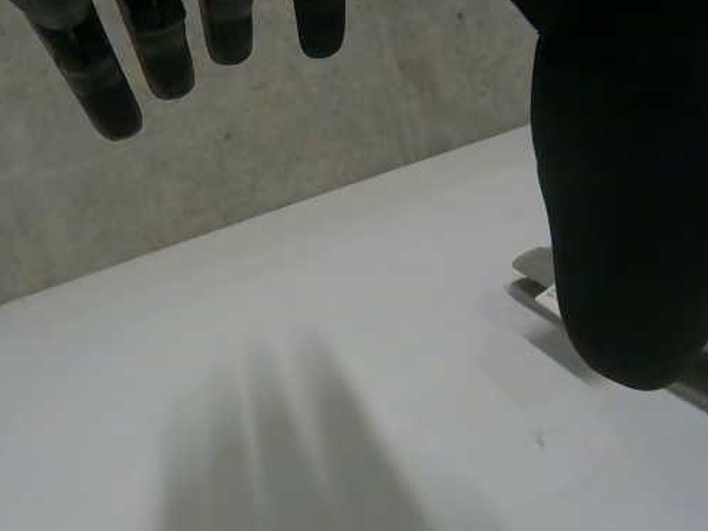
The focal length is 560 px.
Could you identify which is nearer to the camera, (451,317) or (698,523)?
(698,523)

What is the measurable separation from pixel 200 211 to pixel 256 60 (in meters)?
0.18

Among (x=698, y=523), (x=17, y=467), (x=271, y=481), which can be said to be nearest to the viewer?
(x=698, y=523)

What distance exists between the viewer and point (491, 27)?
688mm

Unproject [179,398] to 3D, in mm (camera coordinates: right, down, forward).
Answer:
(-95, 72, 300)

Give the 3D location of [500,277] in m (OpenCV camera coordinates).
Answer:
(0.087, 0.007, 0.337)

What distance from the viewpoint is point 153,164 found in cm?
63.4

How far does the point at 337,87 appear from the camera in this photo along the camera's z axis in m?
0.66

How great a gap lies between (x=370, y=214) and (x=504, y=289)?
240 mm

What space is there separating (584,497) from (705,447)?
0.144 feet

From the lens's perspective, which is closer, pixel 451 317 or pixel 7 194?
pixel 451 317

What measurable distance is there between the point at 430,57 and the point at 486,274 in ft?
1.38

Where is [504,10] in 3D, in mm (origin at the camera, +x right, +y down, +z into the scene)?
(184, -312, 686)

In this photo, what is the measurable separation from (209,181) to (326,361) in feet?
1.37

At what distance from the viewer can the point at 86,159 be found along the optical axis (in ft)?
2.01

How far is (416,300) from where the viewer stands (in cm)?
33.8

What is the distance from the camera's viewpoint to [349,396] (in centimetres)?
26.2

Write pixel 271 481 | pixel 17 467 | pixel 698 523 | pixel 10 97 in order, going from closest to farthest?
pixel 698 523, pixel 271 481, pixel 17 467, pixel 10 97

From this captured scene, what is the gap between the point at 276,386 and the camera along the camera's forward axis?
11.31 inches

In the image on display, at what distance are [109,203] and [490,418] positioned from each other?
546 mm

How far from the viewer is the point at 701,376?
213 millimetres

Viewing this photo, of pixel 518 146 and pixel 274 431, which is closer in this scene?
pixel 274 431

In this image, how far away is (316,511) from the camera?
199mm
